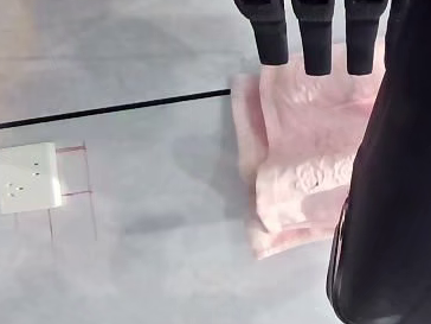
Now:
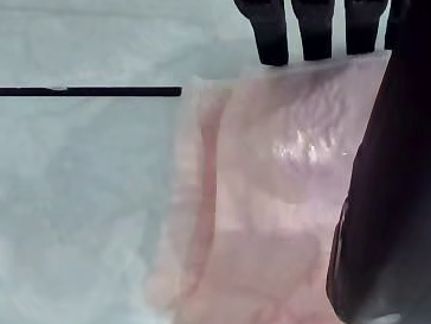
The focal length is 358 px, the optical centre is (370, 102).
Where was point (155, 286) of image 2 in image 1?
[229, 203]
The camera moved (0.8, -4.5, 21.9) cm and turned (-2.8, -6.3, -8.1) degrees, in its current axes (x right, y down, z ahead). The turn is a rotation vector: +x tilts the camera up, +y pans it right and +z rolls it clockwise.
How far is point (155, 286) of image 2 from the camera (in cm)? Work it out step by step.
In image 1: (229, 203)
Lens distortion: small
With the camera's turn undone = (229, 203) rotated by (2.8, 6.3, 8.1) degrees = (263, 164)
Disparity in y = 164 − 286 = -122 px
Pixels from centre = 164 − 102 = 62 px
Depth = (focal length × move down − pixels from centre × move ahead) ÷ disparity = (358 × (-4.5) − 62 × 21.9) ÷ (-122) = (-1611 − 1357.8) ÷ (-122) = -2968.8 ÷ (-122) = 24.3 cm
